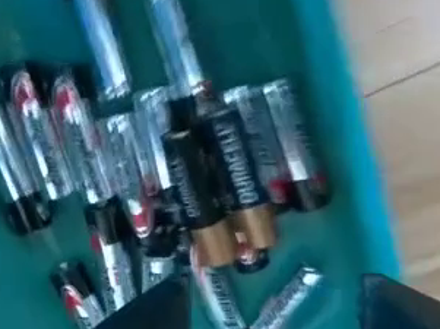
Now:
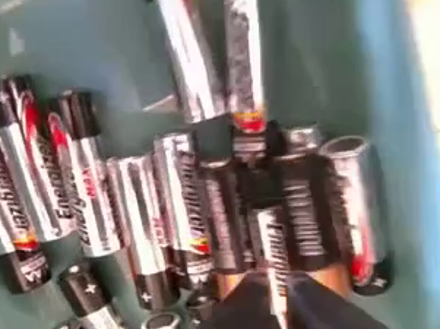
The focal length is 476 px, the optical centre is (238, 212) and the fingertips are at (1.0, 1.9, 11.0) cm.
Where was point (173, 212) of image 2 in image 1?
[152, 162]
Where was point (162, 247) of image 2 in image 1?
[144, 195]
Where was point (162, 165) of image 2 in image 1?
[142, 121]
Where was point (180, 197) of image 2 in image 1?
[157, 148]
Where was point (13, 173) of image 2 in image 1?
[20, 137]
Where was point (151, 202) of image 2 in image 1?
[133, 156]
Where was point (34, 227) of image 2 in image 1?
[38, 182]
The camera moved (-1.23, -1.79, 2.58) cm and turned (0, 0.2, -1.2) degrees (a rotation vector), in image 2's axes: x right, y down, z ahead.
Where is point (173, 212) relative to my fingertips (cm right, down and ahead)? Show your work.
Same point in image 1: (152, 162)
Lens distortion: small
Corrected for the turn = (152, 162) rotated by (0, -0.2, 1.2) degrees = (151, 160)
Shift in y = 160 - 212 = -52 px
Pixels from centre = 160 - 212 = -52 px
Depth = (focal length · move down - pixels from centre · move ahead) / shift = (476 · (-1.79) - (-52) · 2.58) / (-52) = (-852.04 - (-134.16)) / (-52) = -717.88 / (-52) = 13.8 cm
Right of the camera = (x - centre x) · depth / focal length = (173 - 238) · 13.8 / 476 = -1.9 cm
Down from the camera = (y - centre y) · depth / focal length = (212 - 212) · 13.8 / 476 = 0.0 cm
From the fingertips = (right, down, depth) - fingertips = (-1.9, 0.0, 13.8) - (1.0, 1.9, 11.0) = (-2.9, -1.9, 2.8) cm
Would the fingertips close on that exact spot? no
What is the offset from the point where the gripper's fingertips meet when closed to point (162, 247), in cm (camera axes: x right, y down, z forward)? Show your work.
Same point in image 1: (144, 195)
Lens distortion: small
Corrected for the turn = (144, 195) rotated by (0, -0.2, 1.2) degrees = (143, 193)
Shift in y = 193 - 247 = -54 px
Pixels from centre = 193 - 212 = -19 px
Depth = (focal length · move down - pixels from centre · move ahead) / shift = (476 · (-1.79) - (-19) · 2.58) / (-54) = (-852.04 - (-49.02)) / (-54) = -803.02 / (-54) = 14.9 cm
Right of the camera = (x - centre x) · depth / focal length = (162 - 238) · 14.9 / 476 = -2.4 cm
Down from the camera = (y - centre y) · depth / focal length = (247 - 212) · 14.9 / 476 = 1.1 cm
From the fingertips = (right, down, depth) - fingertips = (-2.4, 1.1, 14.9) - (1.0, 1.9, 11.0) = (-3.4, -0.8, 3.9) cm
Would the fingertips close on that exact spot? no
